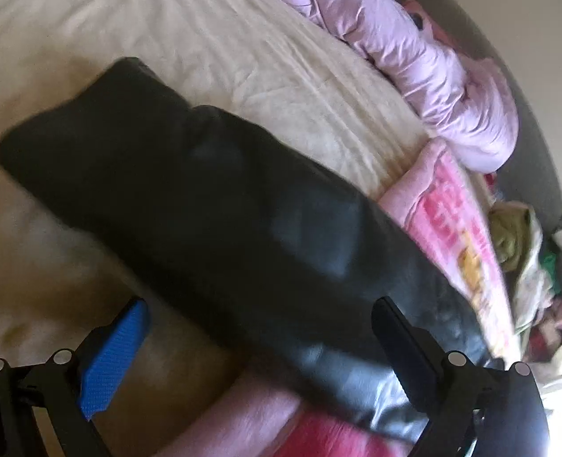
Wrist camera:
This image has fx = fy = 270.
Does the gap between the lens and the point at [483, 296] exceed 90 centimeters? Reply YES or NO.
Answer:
NO
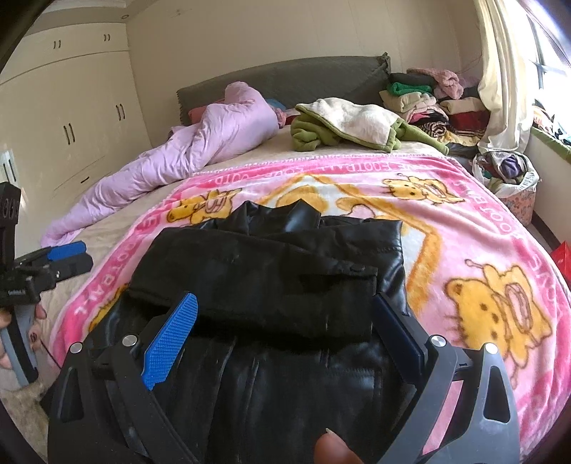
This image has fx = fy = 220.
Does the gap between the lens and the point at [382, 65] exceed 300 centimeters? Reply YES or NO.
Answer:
NO
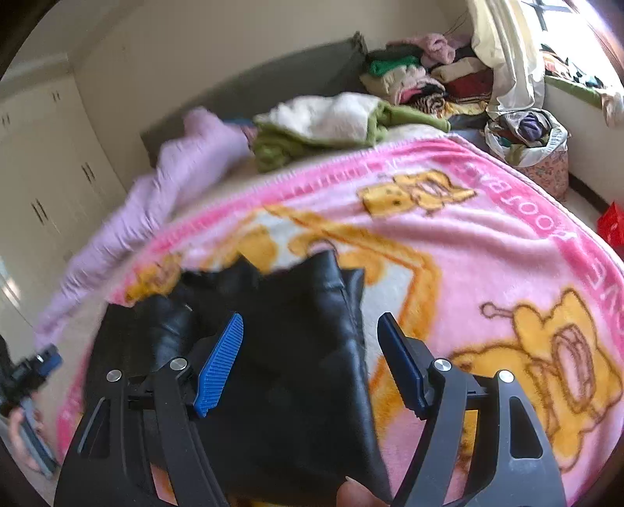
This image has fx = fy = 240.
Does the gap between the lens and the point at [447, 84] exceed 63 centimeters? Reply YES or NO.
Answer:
YES
